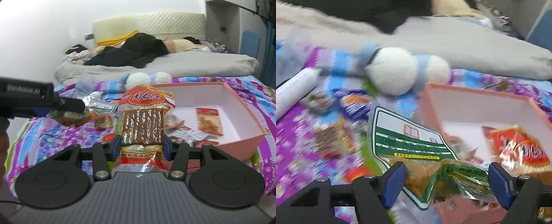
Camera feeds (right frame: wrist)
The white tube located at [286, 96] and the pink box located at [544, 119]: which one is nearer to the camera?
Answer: white tube
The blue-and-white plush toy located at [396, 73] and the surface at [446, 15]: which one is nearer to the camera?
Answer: blue-and-white plush toy located at [396, 73]
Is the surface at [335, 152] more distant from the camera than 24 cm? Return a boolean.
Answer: true
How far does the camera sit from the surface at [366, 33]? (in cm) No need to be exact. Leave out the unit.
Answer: 72
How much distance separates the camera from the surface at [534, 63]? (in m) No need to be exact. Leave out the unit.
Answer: 0.97
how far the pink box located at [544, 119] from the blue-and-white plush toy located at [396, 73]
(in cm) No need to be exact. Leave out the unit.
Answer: 42
